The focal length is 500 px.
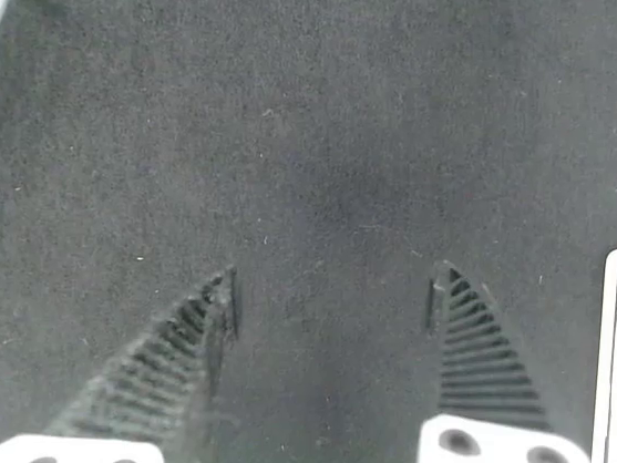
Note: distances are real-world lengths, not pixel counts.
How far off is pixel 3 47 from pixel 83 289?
87 millimetres

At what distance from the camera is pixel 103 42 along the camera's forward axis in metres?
0.173

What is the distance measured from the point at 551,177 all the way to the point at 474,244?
0.153ft

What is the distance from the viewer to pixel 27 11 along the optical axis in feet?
0.545

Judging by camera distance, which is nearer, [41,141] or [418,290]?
[41,141]

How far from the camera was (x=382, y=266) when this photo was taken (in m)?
0.209

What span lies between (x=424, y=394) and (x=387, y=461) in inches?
1.26

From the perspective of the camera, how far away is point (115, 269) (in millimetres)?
182

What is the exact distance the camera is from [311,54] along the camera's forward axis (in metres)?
0.194

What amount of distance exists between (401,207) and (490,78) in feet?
0.221

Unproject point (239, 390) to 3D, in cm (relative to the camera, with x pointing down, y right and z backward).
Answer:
(6.2, -2.7, -19.8)

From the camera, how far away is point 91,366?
0.598 ft

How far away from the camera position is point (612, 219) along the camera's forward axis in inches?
9.32

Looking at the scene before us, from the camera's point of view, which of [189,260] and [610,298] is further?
[610,298]

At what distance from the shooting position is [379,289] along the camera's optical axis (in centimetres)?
20.9

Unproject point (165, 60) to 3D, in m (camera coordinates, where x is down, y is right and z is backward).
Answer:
(-0.062, -0.052, -0.180)

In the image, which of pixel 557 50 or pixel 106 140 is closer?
pixel 106 140

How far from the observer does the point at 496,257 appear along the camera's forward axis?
223mm

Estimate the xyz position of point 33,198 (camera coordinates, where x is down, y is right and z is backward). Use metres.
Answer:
(-0.011, -0.096, -0.172)

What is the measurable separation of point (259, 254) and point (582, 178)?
0.150 m
